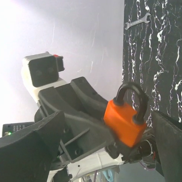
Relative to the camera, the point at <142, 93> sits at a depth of five inches.
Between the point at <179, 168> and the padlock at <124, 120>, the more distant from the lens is the padlock at <124, 120>.
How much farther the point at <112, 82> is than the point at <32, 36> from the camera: seven inches.
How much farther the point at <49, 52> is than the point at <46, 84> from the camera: twenty inches.
